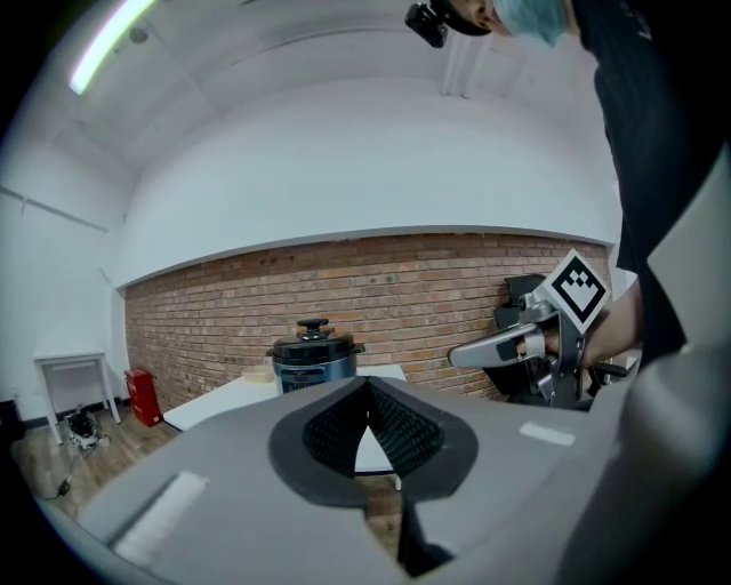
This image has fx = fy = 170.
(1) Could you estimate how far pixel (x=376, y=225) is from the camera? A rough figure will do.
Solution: That's 78 cm.
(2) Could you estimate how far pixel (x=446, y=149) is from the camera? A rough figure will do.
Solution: That's 82 cm.
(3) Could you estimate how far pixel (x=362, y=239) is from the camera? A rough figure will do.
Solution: That's 92 cm.
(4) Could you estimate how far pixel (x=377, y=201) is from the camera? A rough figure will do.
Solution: That's 79 cm.
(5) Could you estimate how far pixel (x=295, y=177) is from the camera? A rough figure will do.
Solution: That's 83 cm.
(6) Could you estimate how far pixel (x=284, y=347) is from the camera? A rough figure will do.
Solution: That's 41 cm.
